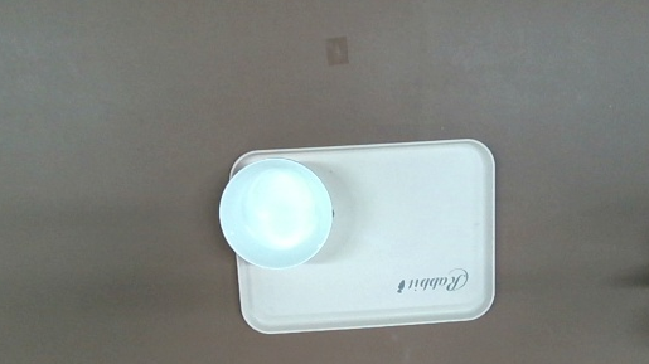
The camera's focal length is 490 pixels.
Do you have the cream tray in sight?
Yes.
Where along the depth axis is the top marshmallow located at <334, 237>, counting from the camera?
I can't tell, because I don't see any top marshmallow.
